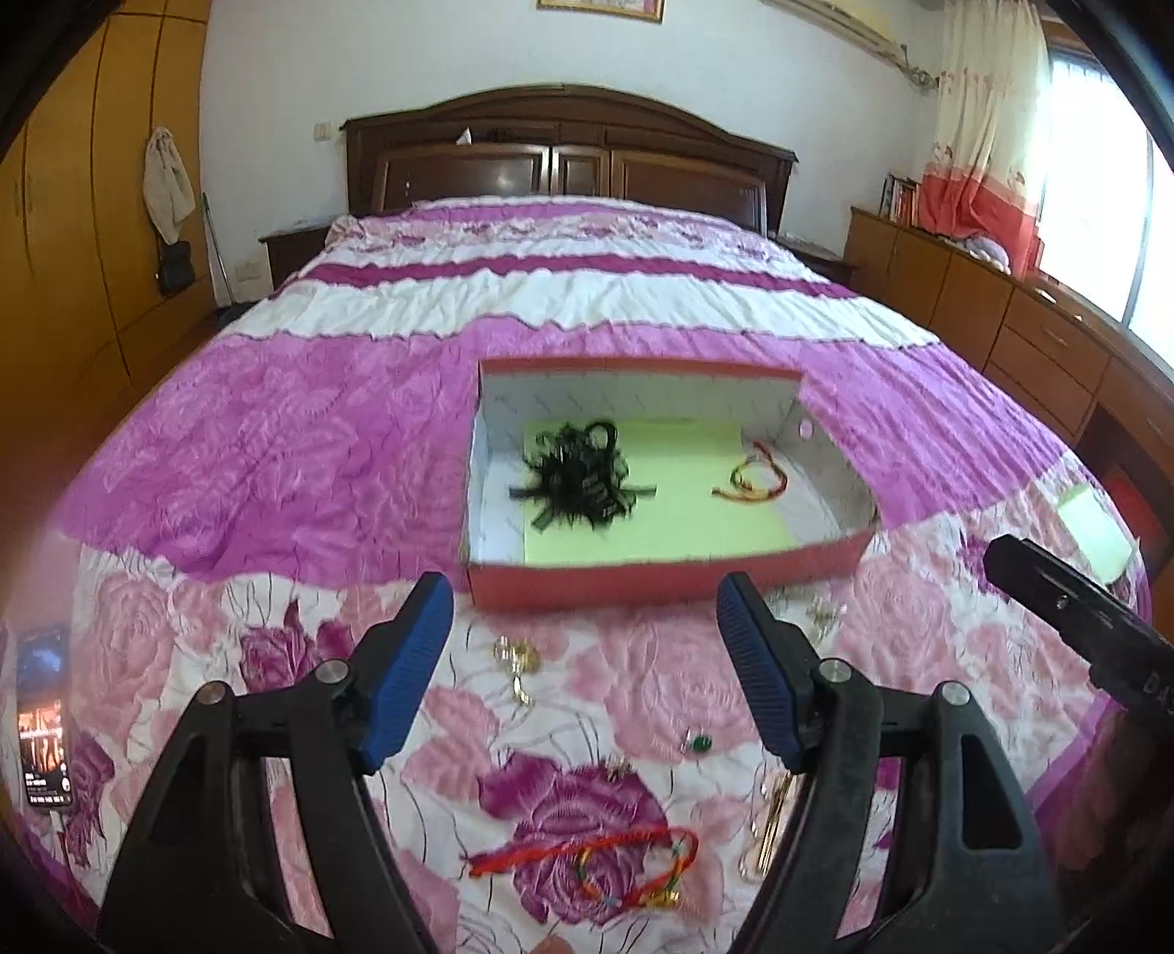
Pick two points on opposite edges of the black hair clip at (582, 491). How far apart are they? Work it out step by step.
Physical size ≈ 8.5 cm
Opposite edges: (543, 430), (606, 528)
Apparent size = √((606 − 543)² + (528 − 430)²) = 117 px
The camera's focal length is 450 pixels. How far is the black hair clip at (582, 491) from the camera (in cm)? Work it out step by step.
Depth = focal length × physical size ÷ apparent size = 450 × 8.5 ÷ 117 = 32.7 cm
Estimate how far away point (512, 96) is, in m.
1.375
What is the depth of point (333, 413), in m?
0.354
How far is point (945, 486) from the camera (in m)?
0.374
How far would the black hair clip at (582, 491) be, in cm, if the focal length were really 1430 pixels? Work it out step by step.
Depth = focal length × physical size ÷ apparent size = 1430 × 8.5 ÷ 117 = 103.9 cm
